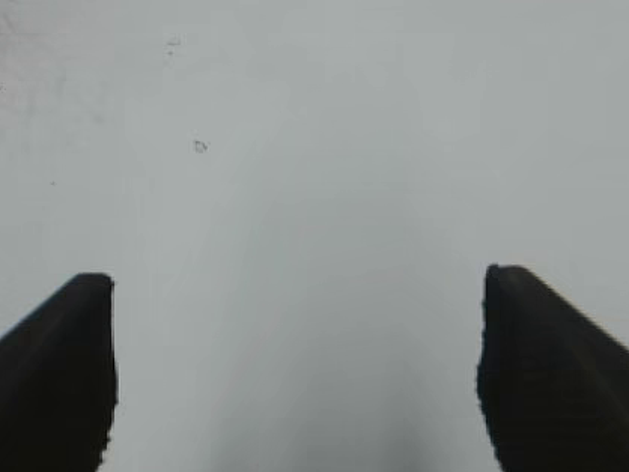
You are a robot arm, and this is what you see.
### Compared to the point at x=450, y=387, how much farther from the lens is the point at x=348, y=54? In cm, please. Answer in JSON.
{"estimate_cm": 10.7}

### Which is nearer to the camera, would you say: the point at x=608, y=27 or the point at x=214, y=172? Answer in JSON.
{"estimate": "point at x=214, y=172"}

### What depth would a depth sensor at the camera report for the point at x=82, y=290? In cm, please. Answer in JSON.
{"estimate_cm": 10.9}

